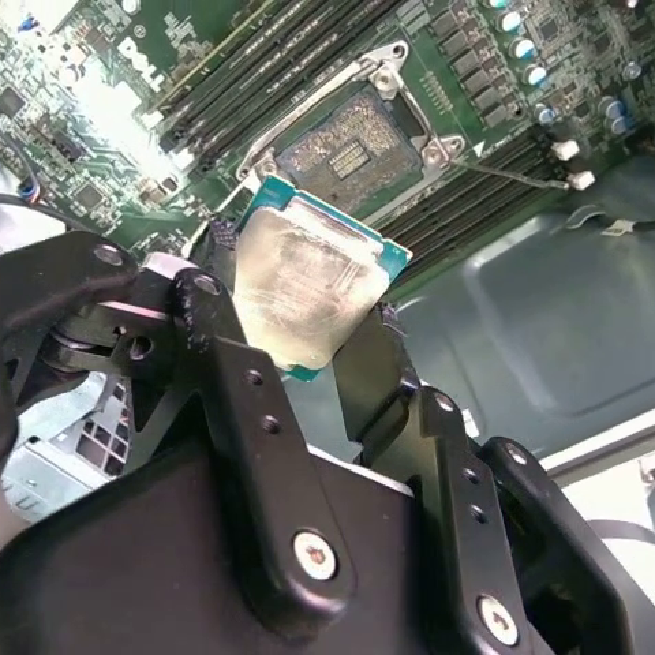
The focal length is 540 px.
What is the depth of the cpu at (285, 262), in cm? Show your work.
Actual span ≈ 4.5 cm
Endpoints: (237, 224), (361, 322)
Span in the image = √((361 - 237)² + (322 - 224)²) = 158 px
Distance from the camera = focal length · actual span / span in the image = 540 · 4.5 / 158 = 15.4 cm
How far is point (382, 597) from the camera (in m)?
0.07
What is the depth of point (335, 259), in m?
0.14
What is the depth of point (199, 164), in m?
0.27
